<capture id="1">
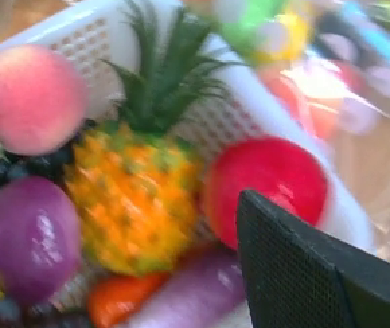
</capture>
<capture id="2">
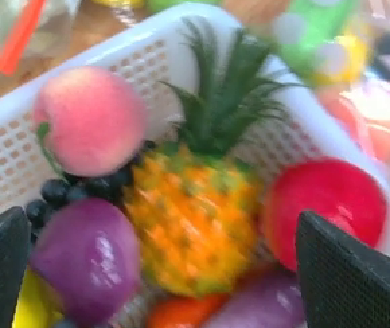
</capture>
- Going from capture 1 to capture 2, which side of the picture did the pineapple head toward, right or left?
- Right.
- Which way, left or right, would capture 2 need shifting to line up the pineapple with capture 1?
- Left.
